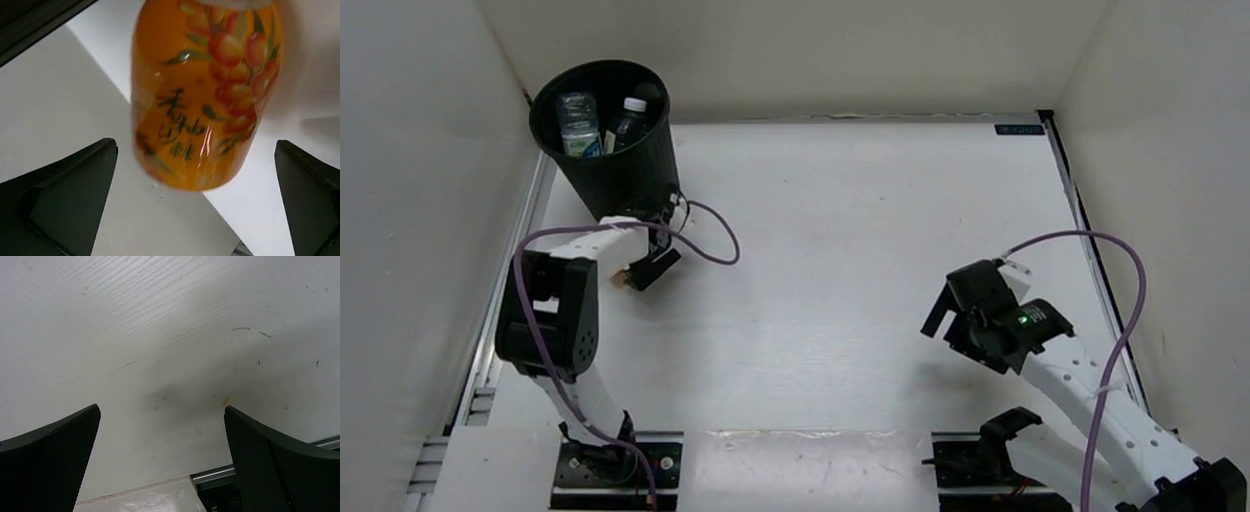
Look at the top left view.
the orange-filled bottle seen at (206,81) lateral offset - right 0.6 cm
